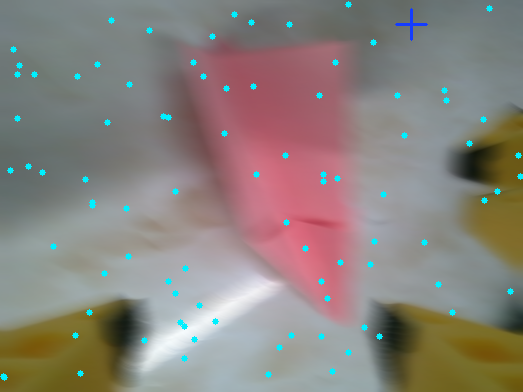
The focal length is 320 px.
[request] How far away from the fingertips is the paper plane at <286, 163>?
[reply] approx. 0.115 meters
